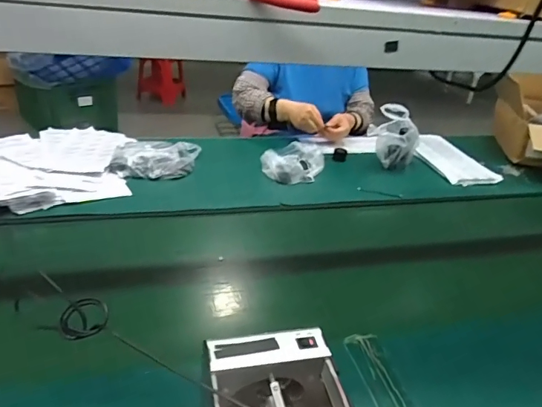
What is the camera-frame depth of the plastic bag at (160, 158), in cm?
110.7
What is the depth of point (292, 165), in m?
1.186
